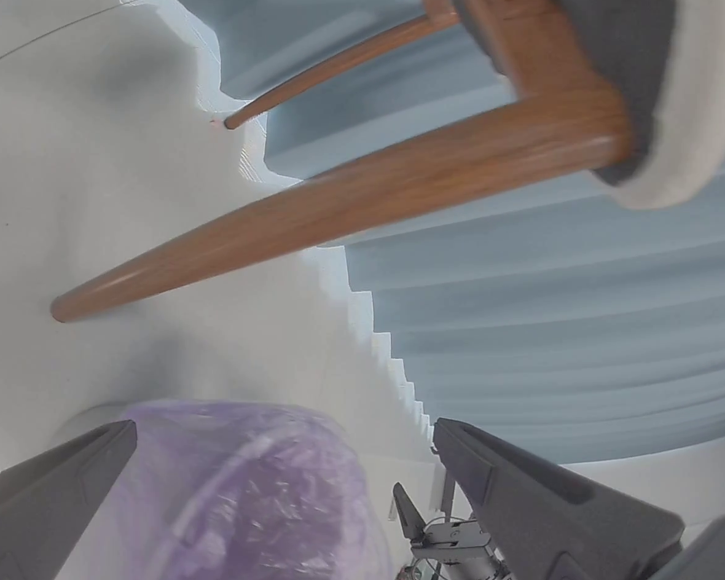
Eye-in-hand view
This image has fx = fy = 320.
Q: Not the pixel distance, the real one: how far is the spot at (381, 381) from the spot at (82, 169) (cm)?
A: 103.0
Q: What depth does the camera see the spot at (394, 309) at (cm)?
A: 94.2
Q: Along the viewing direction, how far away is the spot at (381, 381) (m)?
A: 1.098
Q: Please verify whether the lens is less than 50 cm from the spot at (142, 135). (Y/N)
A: Y.
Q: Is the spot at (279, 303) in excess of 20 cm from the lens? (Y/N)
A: Y.
